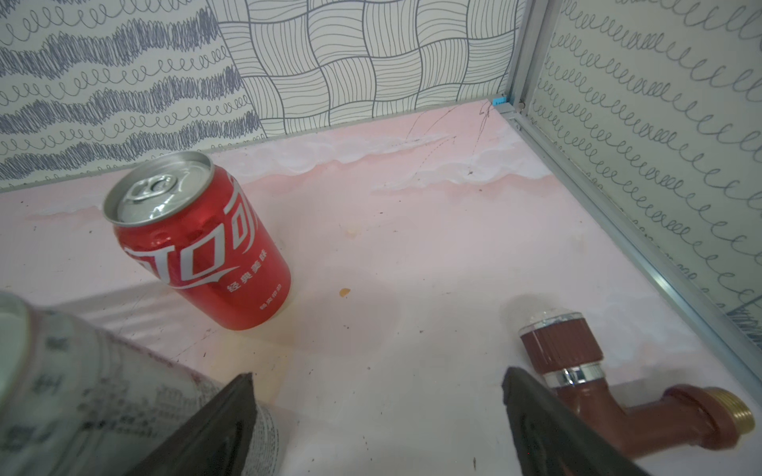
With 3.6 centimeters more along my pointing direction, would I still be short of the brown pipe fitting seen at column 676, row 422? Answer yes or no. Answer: no
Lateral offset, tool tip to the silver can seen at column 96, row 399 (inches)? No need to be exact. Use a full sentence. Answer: The side offset from the fingertips to the silver can seen at column 96, row 399 works out to 3 inches to the left.
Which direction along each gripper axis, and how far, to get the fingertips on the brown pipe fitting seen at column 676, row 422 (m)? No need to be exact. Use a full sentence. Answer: In gripper coordinates, the offset from the fingertips to the brown pipe fitting seen at column 676, row 422 is 0.15 meters to the right, 0.05 meters down and 0.02 meters forward.
